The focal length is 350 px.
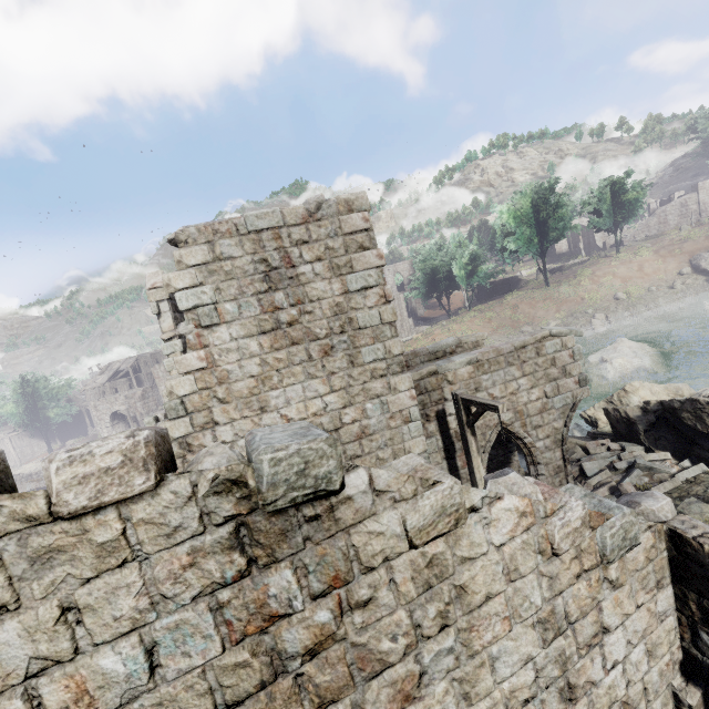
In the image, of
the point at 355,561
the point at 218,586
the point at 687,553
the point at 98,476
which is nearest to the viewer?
the point at 98,476

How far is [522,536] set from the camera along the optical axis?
3.87 metres

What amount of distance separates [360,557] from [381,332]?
5.59 metres

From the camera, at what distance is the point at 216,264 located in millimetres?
7312

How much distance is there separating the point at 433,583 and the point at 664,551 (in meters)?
3.79

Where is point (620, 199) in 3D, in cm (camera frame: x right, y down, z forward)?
(3232, -1875, 4300)

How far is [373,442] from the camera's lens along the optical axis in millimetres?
8383

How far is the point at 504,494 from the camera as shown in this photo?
3.77 m

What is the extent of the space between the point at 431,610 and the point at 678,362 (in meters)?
29.6

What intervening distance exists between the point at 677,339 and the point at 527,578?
34.9 m

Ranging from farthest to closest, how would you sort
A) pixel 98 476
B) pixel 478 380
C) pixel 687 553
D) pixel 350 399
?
1. pixel 478 380
2. pixel 350 399
3. pixel 687 553
4. pixel 98 476

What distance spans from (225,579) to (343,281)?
6.23m

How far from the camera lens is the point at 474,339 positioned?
13500 millimetres

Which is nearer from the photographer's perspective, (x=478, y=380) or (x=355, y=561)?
(x=355, y=561)

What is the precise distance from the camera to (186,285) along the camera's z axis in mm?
7172

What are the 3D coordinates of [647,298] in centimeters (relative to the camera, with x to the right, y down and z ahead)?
(3012, -575, 3644)

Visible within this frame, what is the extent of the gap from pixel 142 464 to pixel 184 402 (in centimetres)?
531

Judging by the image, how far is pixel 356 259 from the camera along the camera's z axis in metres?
7.89

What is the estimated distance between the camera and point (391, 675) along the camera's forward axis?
328cm

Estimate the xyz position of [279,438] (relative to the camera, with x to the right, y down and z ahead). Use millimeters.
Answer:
(-656, 734, 3109)

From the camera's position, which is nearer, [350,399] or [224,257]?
[224,257]

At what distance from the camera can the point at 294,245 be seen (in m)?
7.63

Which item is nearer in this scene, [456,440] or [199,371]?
[199,371]
